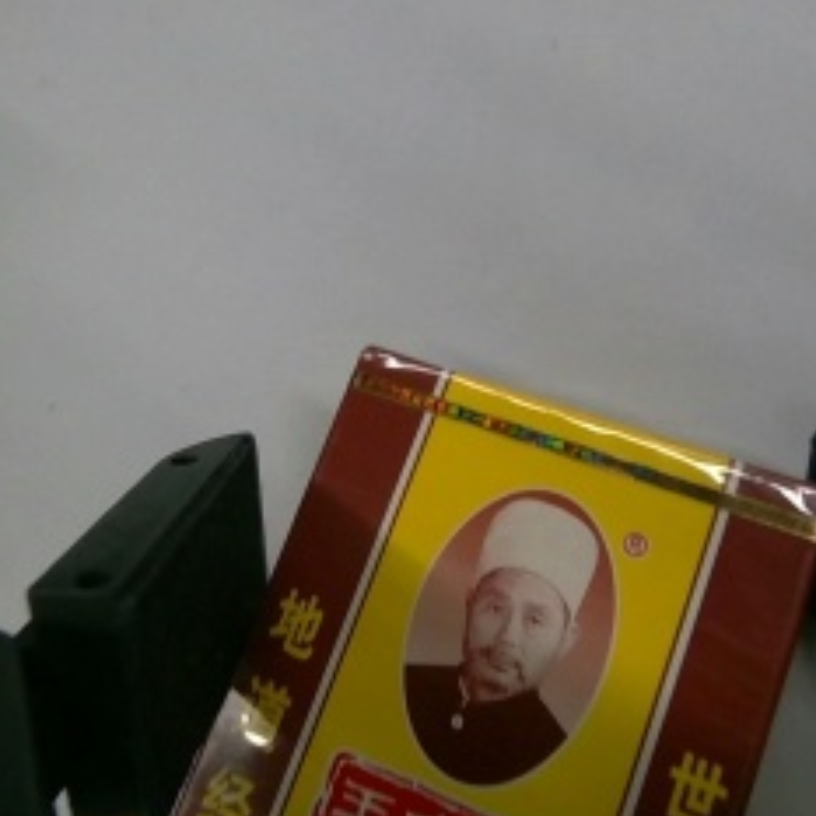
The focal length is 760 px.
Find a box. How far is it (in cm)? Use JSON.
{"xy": [509, 681], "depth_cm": 7.5}
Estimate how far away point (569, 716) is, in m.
0.073
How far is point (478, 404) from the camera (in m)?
0.089
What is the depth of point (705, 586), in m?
0.074
